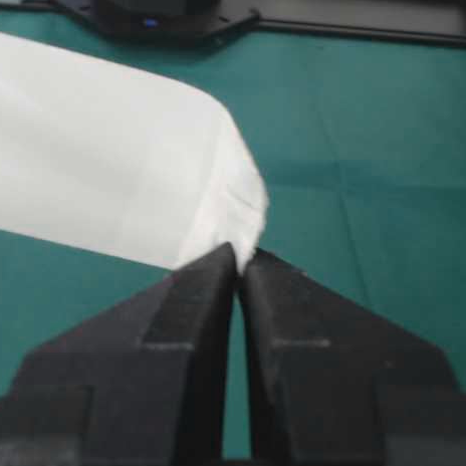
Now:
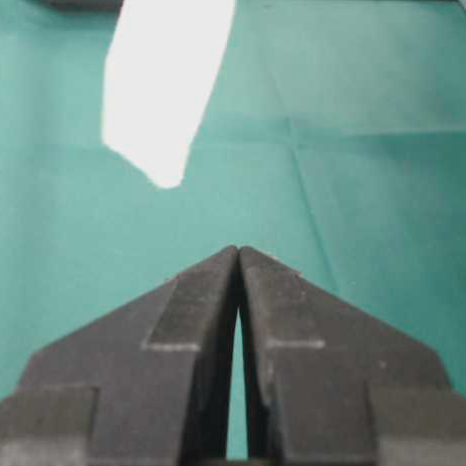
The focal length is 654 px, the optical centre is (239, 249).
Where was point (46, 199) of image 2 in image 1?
hidden
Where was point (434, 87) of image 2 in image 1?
out of view
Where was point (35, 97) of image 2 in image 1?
hidden
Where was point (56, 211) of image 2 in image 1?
hidden
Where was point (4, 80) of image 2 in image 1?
hidden
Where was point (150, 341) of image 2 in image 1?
on the gripper
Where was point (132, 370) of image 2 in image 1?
on the gripper
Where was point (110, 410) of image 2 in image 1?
on the gripper
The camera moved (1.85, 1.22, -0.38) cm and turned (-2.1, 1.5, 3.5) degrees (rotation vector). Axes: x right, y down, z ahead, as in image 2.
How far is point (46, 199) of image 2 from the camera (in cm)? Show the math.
Match in image 1: hidden, so can't triangulate
Depth ≈ 41.0 cm
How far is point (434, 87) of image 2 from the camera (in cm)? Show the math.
Match in image 1: out of view, so can't triangulate
Depth ≈ 54.0 cm
